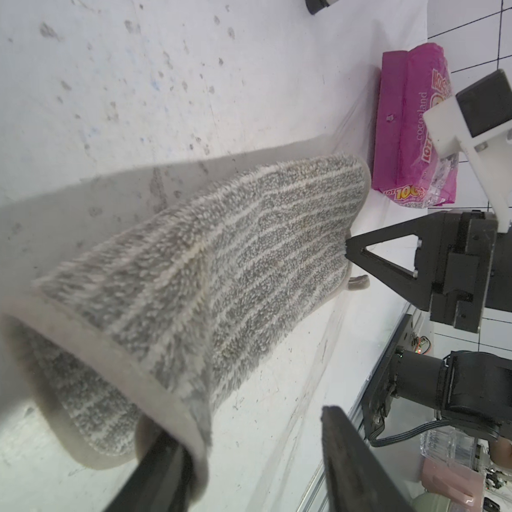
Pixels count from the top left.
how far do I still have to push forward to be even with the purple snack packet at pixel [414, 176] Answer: About 23.0 cm
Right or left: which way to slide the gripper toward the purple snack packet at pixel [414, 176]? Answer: Right
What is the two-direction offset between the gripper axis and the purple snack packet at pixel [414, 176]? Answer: Right: 17.3 cm; up: 2.4 cm
